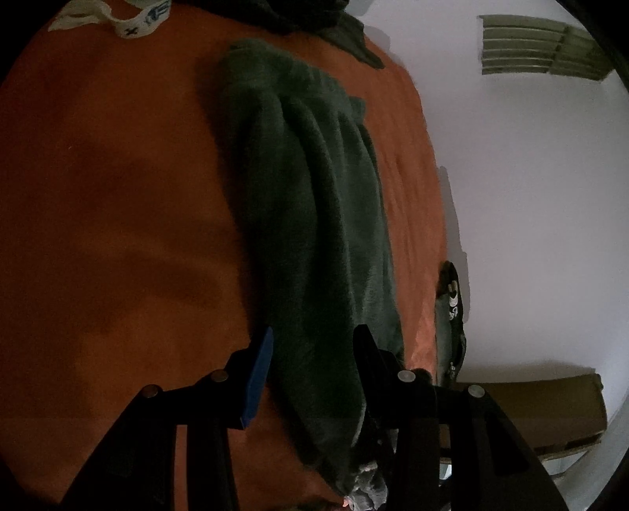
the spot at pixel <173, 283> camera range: 4 in
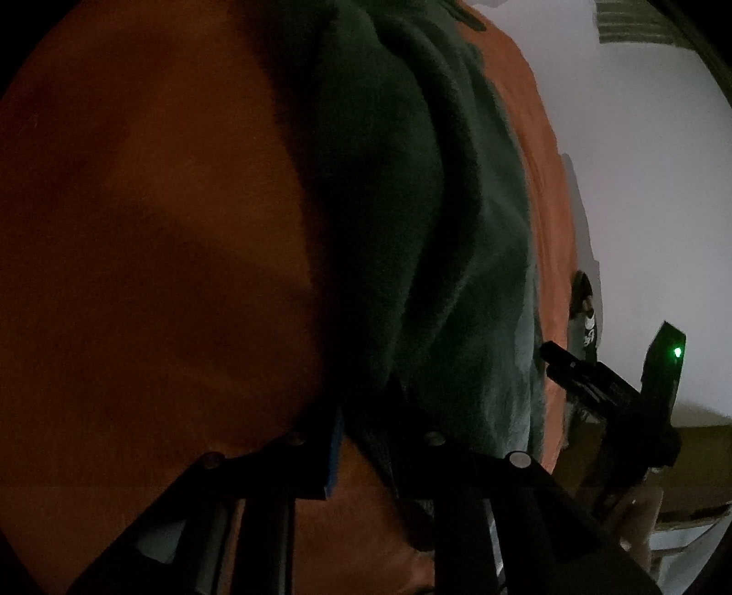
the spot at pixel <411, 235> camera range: 4 in
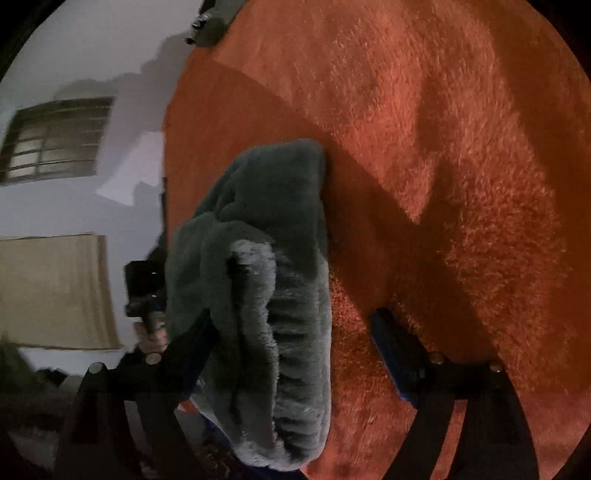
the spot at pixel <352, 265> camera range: 5 in
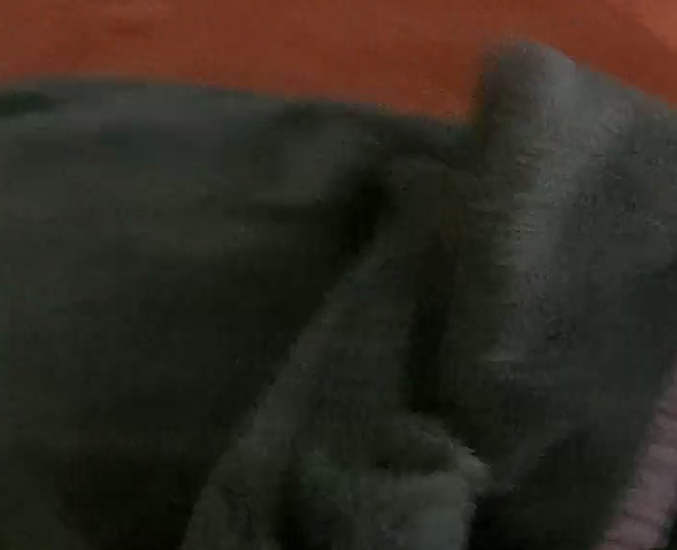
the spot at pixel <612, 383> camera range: 5 in
